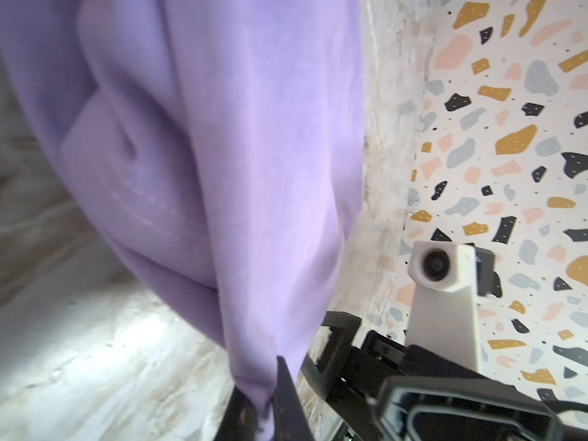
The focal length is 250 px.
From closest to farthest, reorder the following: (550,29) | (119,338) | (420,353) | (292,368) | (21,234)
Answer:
(21,234) < (119,338) < (292,368) < (420,353) < (550,29)

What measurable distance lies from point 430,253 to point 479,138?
0.485 m

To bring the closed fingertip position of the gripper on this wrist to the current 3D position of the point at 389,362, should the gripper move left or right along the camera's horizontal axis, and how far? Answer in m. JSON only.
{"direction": "right", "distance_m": 0.081}

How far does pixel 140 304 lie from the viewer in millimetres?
99

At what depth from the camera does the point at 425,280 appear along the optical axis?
7.33 inches

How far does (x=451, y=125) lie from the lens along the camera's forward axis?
57.3 centimetres

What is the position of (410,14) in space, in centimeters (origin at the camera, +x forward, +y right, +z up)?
(35.2, 14.8, 24.9)

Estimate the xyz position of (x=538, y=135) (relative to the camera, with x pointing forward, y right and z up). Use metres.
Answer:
(0.511, 0.437, 0.143)

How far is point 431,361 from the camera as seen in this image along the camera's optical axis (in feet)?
0.527

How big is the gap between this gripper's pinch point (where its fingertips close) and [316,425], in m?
0.282

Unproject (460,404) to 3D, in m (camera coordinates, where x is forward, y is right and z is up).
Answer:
(0.107, 0.067, -0.070)

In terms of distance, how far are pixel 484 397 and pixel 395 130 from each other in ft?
1.128

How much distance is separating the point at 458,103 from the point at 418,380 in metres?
0.612

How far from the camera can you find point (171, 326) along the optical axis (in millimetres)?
113

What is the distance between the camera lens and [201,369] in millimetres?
133

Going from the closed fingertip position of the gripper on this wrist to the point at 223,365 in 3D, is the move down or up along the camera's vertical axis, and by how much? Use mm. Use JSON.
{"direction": "down", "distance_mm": 30}

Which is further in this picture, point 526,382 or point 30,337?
point 526,382

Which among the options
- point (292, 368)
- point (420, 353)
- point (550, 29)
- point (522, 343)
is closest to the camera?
point (292, 368)

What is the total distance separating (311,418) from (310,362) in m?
0.156

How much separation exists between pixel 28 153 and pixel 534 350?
30.33 inches

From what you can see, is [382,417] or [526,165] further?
[526,165]

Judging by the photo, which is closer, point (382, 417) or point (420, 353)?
point (382, 417)

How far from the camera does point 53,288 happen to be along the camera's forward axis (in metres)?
0.073

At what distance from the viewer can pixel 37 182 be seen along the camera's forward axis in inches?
2.62

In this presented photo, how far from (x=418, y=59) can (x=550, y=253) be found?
413mm

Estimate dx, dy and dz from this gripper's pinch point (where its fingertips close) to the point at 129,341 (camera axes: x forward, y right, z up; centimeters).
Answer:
(0.5, -5.9, 0.6)

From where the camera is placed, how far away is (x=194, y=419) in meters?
0.134
